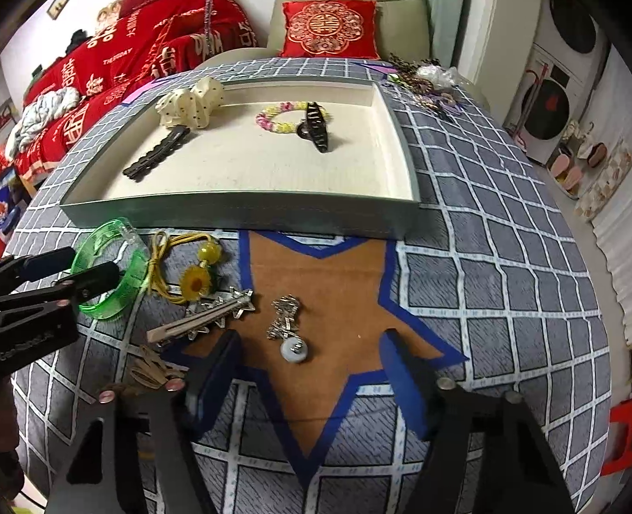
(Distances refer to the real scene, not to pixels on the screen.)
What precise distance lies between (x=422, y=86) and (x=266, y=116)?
0.283 m

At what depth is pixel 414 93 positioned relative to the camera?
31.6cm

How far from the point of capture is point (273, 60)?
0.414 metres

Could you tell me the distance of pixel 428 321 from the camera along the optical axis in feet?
0.415

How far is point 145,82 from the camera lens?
72.3 centimetres

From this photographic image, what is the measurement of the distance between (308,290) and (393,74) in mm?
385

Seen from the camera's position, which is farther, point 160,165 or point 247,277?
point 160,165

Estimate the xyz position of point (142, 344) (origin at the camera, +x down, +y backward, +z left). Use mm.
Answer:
(49, -114, 99)

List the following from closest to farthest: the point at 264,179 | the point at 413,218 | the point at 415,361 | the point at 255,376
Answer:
the point at 415,361
the point at 255,376
the point at 413,218
the point at 264,179

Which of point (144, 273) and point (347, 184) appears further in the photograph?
point (347, 184)

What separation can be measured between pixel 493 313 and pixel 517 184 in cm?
18.2

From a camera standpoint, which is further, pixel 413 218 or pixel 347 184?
pixel 347 184

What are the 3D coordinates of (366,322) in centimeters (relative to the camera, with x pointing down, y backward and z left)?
(3.4, -12.7, -2.6)

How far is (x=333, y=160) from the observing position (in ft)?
0.638

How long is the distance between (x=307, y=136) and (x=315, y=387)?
7.69 inches

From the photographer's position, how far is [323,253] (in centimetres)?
14.8

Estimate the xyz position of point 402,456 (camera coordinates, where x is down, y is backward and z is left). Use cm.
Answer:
(9.5, -8.8, -4.3)

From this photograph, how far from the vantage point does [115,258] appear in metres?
0.144

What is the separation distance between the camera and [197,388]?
0.219 feet

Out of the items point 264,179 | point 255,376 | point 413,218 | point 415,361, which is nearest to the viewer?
point 415,361

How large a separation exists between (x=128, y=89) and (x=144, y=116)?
102.6 centimetres

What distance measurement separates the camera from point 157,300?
0.423 ft
